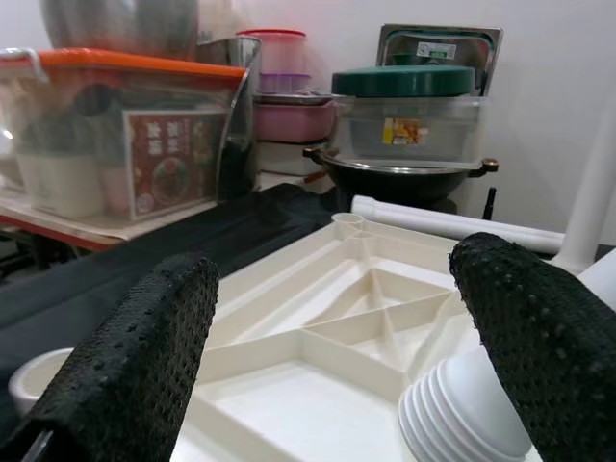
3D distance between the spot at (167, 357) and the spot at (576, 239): 0.592 meters
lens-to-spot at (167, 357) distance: 0.067 meters
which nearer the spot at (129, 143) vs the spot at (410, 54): the spot at (129, 143)
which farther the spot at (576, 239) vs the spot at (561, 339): the spot at (576, 239)
